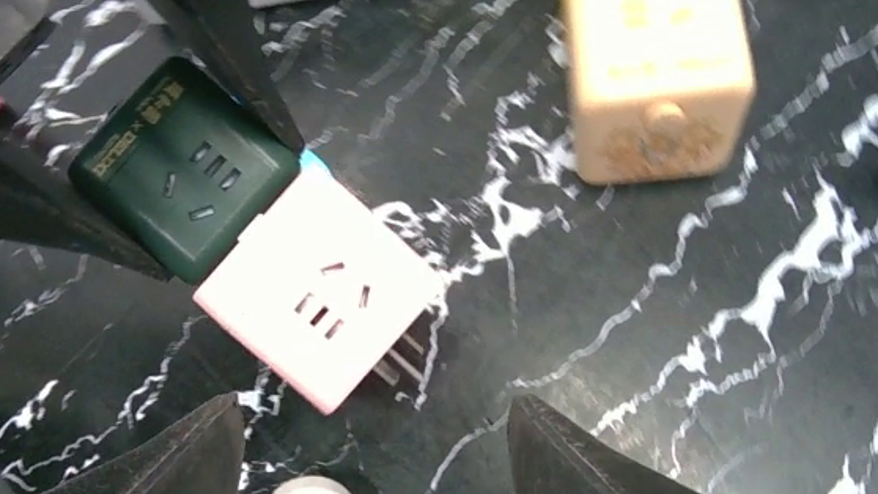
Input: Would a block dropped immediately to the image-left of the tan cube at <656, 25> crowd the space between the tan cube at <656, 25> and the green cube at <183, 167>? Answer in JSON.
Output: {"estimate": "yes"}
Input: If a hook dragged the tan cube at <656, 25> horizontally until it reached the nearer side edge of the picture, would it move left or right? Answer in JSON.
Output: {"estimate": "right"}
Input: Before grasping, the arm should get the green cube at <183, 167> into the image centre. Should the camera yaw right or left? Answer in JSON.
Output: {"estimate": "left"}
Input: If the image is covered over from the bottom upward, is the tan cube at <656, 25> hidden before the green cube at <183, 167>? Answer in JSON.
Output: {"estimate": "no"}
